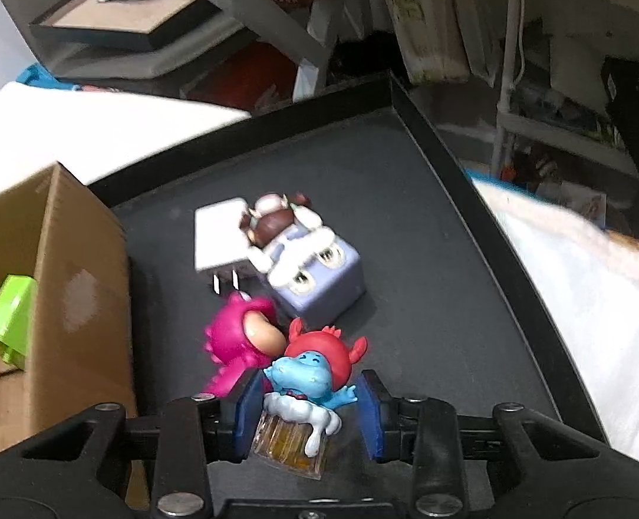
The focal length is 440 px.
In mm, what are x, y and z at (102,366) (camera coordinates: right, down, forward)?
(-108, 53, 196)

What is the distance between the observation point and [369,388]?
0.368ft

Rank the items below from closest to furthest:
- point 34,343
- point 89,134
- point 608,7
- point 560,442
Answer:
point 560,442
point 34,343
point 89,134
point 608,7

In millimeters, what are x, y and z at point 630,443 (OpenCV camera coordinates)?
(158, 91, 167)

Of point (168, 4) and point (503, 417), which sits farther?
point (168, 4)

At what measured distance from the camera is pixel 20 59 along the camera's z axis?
1.241 meters

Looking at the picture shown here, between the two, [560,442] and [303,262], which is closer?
[560,442]

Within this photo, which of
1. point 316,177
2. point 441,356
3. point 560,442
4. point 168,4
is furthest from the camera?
point 168,4

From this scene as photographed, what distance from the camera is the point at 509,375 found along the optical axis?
0.663 feet

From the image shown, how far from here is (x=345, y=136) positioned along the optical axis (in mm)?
313

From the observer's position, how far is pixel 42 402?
14.5 centimetres

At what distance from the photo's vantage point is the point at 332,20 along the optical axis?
0.630m

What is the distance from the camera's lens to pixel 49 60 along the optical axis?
2.185ft

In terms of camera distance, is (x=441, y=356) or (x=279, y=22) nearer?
(x=441, y=356)

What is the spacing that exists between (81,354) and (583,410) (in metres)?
0.234

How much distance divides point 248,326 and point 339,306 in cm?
5.0

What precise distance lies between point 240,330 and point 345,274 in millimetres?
58

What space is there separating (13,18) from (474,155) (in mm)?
956

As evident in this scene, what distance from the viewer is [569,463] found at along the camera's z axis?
0.061m

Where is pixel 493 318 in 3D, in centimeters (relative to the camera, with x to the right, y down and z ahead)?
(9.3, 3.1, 22.0)

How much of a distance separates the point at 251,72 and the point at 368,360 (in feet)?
2.021

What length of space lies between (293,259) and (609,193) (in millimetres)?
584

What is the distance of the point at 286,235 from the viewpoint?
229 mm
